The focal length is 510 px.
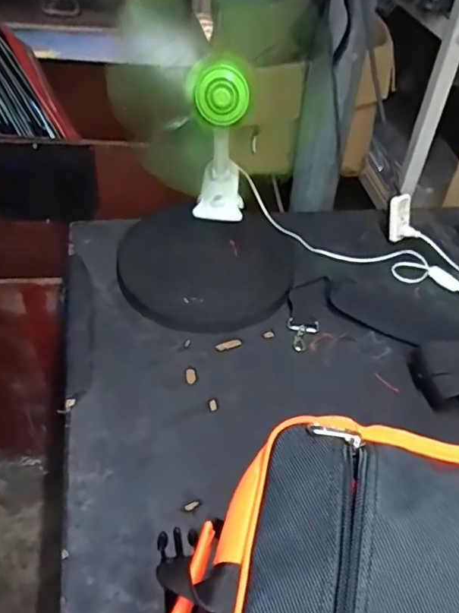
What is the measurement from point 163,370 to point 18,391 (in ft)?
2.145

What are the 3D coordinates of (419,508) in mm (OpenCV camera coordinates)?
(125, 133, 318)

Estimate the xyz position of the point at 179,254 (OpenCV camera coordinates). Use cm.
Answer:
(-7.9, -7.9, 84.4)

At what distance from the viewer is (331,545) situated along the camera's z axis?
12.07 inches

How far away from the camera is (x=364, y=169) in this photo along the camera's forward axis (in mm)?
1547

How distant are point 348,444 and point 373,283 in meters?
0.547

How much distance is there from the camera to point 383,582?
11.51 inches

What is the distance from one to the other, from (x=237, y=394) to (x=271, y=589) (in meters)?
0.395

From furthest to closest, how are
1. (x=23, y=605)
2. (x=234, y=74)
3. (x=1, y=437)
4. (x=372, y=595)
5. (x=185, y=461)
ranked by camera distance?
(x=1, y=437)
(x=23, y=605)
(x=234, y=74)
(x=185, y=461)
(x=372, y=595)

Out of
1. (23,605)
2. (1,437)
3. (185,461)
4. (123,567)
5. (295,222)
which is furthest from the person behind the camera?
(1,437)

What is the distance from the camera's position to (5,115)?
1.850m

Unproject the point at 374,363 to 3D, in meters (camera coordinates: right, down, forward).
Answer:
(0.213, 0.084, 0.735)

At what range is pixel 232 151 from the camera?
4.487ft

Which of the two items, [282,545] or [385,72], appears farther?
[385,72]

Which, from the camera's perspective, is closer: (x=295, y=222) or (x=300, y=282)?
(x=300, y=282)

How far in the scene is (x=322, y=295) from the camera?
809 mm

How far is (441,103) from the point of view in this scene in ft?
4.167

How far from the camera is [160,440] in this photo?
61.2cm

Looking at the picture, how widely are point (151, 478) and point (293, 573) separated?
12.12 inches

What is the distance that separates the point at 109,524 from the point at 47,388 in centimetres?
74.2

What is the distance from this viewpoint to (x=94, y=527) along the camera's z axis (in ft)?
1.755

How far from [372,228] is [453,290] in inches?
7.83

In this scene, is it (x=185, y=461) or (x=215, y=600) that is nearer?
(x=215, y=600)
